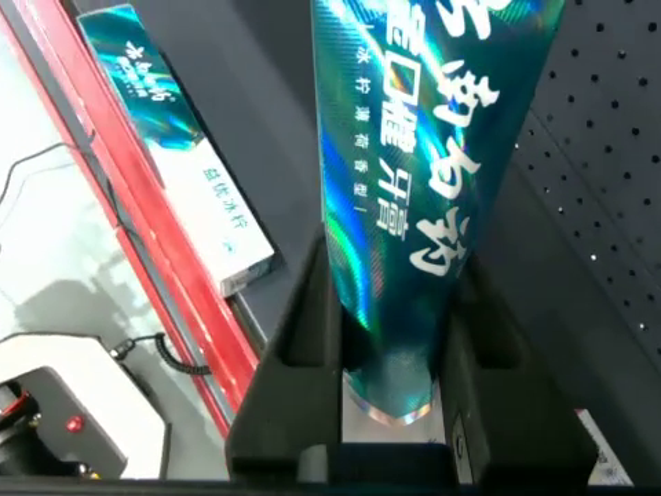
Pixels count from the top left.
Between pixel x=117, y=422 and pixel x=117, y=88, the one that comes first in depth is pixel x=117, y=88.
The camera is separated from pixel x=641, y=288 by 41.3 cm.
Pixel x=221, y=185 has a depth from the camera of 30.9 cm.
